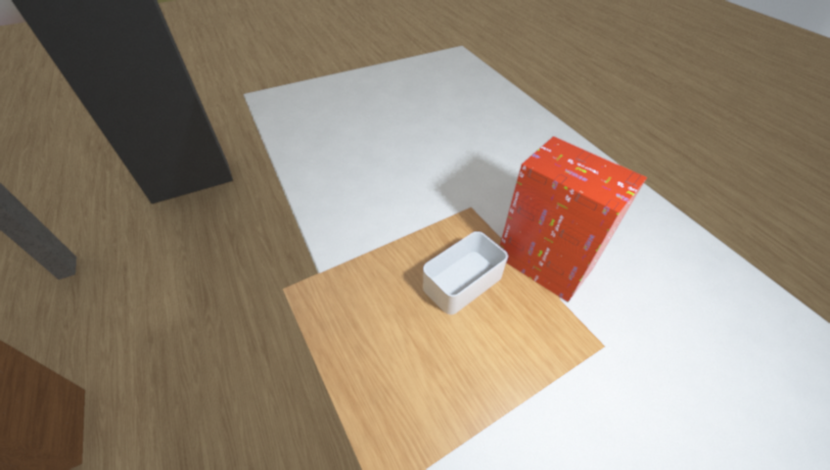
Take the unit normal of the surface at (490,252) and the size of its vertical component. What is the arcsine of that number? 0°.
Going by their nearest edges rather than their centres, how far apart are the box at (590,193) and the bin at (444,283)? 20 mm.
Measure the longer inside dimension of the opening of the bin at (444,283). 142 mm.
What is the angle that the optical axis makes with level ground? 49°.
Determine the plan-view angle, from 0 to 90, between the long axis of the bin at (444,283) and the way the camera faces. 50°.
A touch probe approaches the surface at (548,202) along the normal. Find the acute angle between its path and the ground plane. 0°.
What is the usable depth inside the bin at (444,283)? 59 mm.
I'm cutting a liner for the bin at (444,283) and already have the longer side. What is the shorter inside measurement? 81 mm.
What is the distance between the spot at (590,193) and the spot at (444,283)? 307 mm.
